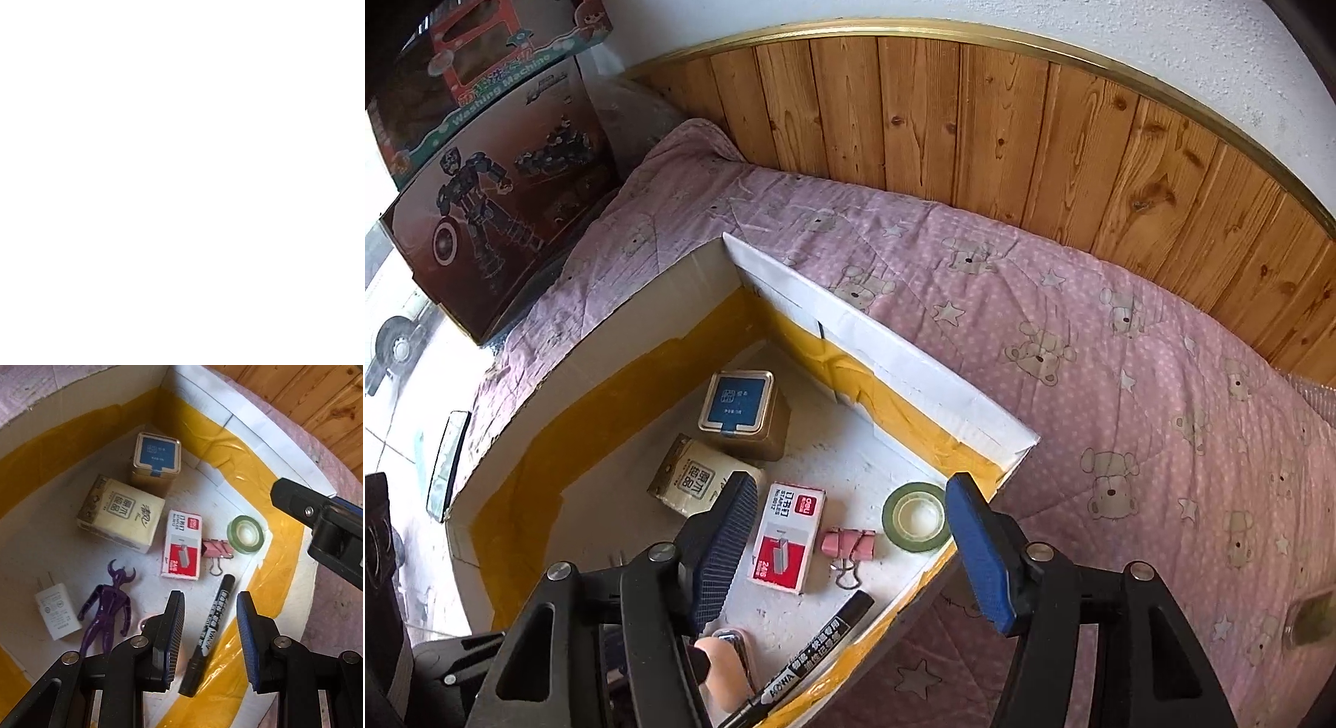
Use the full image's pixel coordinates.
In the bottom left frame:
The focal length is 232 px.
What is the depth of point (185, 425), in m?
0.239
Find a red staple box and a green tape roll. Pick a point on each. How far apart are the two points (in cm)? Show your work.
Red staple box: at (183, 544), depth ≈ 22.9 cm
Green tape roll: at (246, 535), depth ≈ 28.2 cm
Offset across the image ≈ 7.2 cm
Depth offset = 28.2 - 22.9 = 5.3 cm
Total distance = sqrt(offset across the image^2 + depth offset^2) = sqrt(7.2^2 + 5.3^2) = 8.9 cm
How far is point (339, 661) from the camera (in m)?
0.065
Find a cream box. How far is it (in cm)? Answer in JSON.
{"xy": [122, 515], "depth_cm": 19.9}
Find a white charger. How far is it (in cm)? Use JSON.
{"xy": [57, 612], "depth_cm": 15.2}
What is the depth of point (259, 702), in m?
0.110
